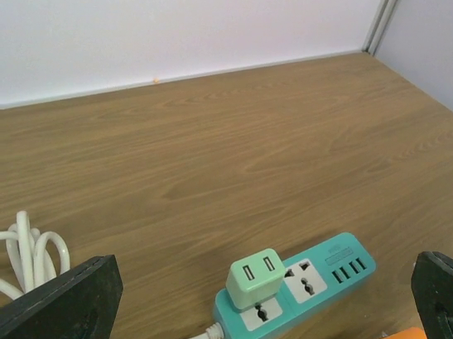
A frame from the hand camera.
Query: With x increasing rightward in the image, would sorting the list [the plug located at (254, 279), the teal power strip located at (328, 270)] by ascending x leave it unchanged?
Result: yes
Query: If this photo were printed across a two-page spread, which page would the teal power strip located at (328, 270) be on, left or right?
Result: right
